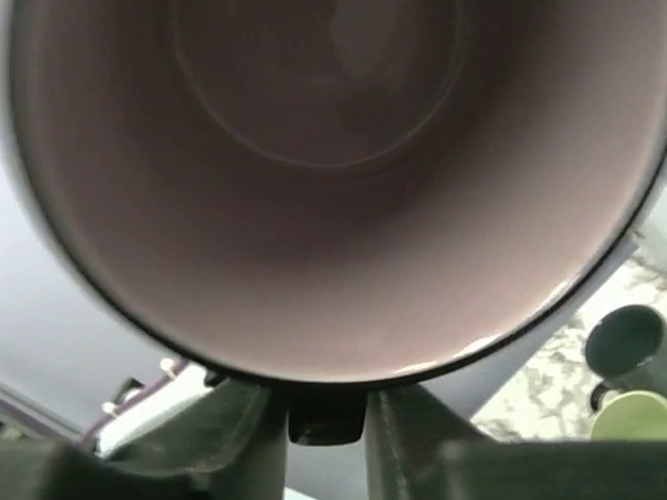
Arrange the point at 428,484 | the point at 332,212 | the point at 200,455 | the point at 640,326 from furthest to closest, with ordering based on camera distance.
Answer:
the point at 640,326, the point at 332,212, the point at 200,455, the point at 428,484

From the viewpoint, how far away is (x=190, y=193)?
121mm

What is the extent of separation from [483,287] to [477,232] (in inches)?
0.57

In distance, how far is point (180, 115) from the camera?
13.6 centimetres

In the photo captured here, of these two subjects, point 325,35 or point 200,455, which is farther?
point 325,35

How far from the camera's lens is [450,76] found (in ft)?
0.477

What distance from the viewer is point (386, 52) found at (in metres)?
0.148

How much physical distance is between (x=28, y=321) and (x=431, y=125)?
73.2cm

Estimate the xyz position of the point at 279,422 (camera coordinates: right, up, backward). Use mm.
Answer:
(-10, -32, -104)

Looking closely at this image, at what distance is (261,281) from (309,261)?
1.3 centimetres

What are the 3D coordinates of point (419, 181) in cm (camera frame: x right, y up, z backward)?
(2.1, 1.6, -13.6)

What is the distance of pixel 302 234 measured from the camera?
12.9 centimetres

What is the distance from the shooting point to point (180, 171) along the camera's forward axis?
0.404ft

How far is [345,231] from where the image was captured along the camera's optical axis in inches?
5.11

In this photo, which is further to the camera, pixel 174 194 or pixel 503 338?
pixel 174 194

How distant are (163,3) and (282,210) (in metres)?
0.054

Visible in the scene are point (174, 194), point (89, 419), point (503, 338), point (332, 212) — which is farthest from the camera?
point (89, 419)

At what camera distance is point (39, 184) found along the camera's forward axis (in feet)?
0.280

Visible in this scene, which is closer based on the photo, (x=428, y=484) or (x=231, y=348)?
(x=428, y=484)

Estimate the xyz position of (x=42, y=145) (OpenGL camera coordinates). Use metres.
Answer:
(-0.044, 0.016, -0.087)

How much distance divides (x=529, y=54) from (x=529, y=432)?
0.694m

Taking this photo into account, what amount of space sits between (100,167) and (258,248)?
35 millimetres

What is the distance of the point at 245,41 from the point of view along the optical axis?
14.7 cm
